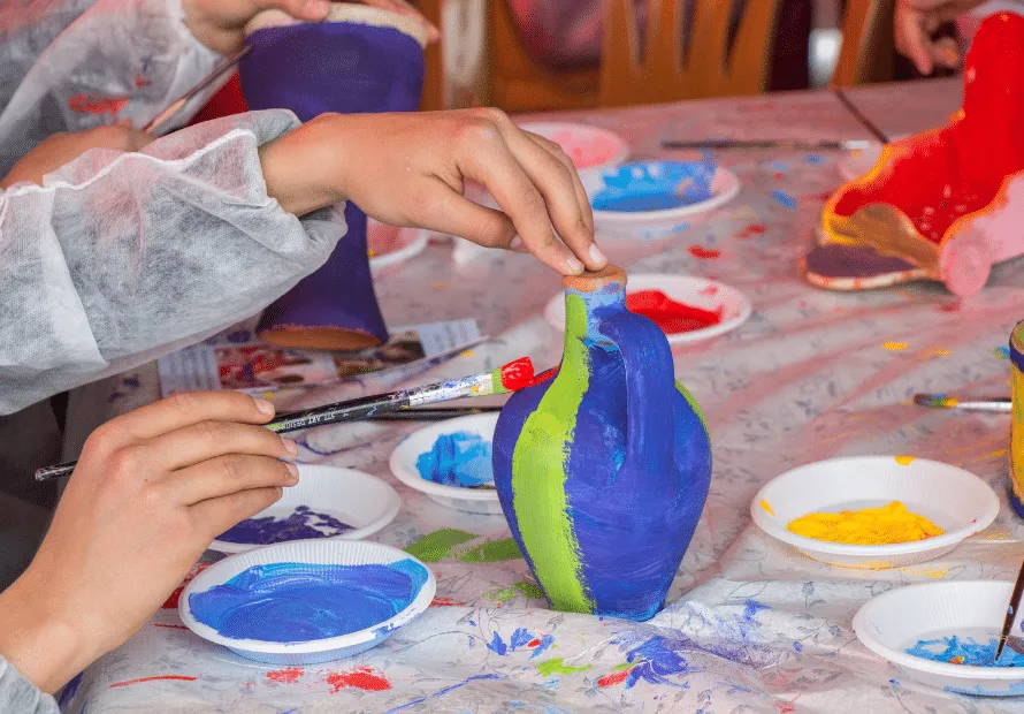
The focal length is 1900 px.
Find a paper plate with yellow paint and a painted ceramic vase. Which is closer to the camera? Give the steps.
Paper plate with yellow paint: pixel (875, 510), depth ≈ 95.0 cm
Painted ceramic vase: pixel (604, 460), depth ≈ 84.1 cm
Compare the depths: 84.1 < 95.0
Answer: painted ceramic vase
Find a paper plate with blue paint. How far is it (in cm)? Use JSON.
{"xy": [307, 600], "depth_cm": 87.7}
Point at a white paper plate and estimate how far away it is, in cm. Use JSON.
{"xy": [305, 556], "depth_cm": 90.2}
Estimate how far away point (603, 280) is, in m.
0.851
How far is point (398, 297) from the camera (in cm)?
131.3
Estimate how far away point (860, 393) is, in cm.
110.2
